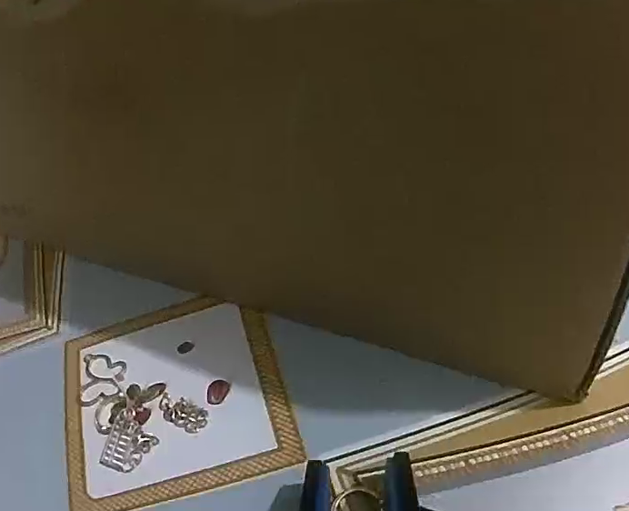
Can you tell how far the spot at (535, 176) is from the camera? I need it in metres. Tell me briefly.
The spot at (535, 176) has a depth from the camera of 0.09 metres.

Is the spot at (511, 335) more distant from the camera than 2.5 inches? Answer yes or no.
Yes

